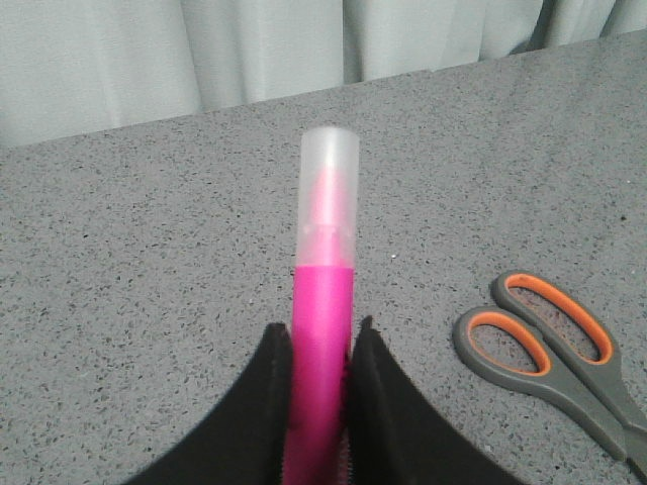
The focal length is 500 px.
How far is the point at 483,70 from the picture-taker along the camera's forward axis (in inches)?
19.50

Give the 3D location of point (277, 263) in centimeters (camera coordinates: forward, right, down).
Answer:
(30.0, -2.8, 2.5)

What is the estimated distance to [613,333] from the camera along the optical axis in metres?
0.28

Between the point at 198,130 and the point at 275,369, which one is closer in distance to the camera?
the point at 275,369

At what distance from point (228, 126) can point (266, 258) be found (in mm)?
142

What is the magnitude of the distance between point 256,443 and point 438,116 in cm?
39.5

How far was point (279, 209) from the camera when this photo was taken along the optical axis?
1.094 ft

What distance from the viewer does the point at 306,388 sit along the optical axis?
0.343ft

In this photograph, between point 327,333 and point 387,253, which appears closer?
point 327,333

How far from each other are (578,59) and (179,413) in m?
0.52

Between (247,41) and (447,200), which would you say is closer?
(447,200)

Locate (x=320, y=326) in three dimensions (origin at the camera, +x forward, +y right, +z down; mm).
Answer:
(108, -1, 23)

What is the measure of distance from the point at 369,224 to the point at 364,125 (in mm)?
116

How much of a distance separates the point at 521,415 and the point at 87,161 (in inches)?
12.43

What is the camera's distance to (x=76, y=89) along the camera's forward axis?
364 mm

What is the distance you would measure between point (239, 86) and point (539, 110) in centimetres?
26.5

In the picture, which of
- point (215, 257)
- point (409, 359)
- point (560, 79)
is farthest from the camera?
point (560, 79)

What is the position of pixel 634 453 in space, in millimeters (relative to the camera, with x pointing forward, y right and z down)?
(224, 138, 103)

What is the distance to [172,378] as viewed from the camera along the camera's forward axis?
0.24 m

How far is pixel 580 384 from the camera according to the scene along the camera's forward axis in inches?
9.61

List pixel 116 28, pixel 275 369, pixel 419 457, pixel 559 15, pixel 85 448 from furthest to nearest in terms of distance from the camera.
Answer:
pixel 559 15, pixel 116 28, pixel 85 448, pixel 275 369, pixel 419 457

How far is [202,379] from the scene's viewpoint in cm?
24.4

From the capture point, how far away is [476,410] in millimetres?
242
